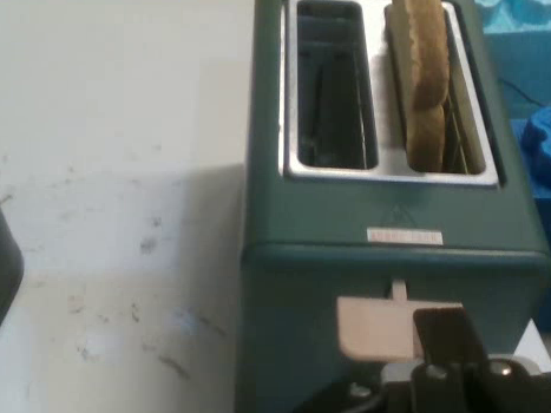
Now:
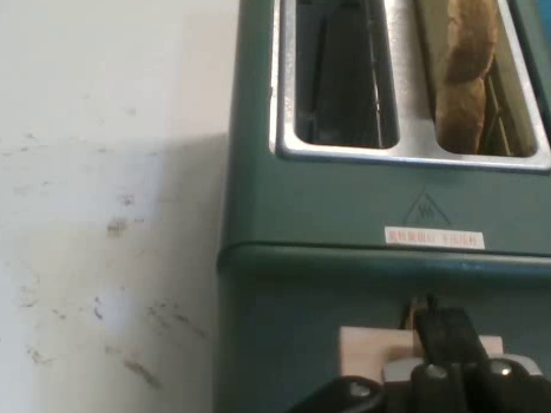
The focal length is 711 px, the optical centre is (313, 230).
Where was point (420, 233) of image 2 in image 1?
[394, 232]
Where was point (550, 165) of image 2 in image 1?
[495, 181]
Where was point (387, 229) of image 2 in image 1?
[369, 230]
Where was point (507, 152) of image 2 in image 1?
[465, 172]
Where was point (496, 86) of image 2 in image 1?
[457, 118]
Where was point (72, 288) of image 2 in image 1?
[112, 296]
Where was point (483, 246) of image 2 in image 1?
[441, 242]
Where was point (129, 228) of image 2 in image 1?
[158, 245]
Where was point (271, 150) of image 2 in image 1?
[280, 172]
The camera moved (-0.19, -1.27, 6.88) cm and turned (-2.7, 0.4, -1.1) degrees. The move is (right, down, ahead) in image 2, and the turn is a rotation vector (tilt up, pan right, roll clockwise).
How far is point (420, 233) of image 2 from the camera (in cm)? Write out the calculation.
Same point in image 1: (394, 232)
Lens distortion: small
Without the rotation = (394, 232) rotated by (2.7, -0.4, 1.1) degrees = (389, 200)
Shift in y = 200 - 233 = -33 px
Pixels from centre = 200 - 230 = -30 px
Depth = (focal length × move down - pixels from centre × move ahead) / shift = (711 × (-1.27) - (-30) × 6.88) / (-33) = (-902.97 - (-206.4)) / (-33) = -696.57 / (-33) = 21.1 cm
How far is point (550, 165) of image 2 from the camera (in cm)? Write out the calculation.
Same point in image 1: (495, 181)
Lens distortion: small
Without the rotation = (495, 181) rotated by (2.7, -0.4, 1.1) degrees = (492, 151)
Shift in x = 492 - 550 = -58 px
Pixels from centre = 492 - 313 = 179 px
Depth = (focal length × move right - pixels from centre × move ahead) / shift = (711 × (-0.19) - 179 × 6.88) / (-58) = (-135.09 - 1231.52) / (-58) = -1366.61 / (-58) = 23.6 cm
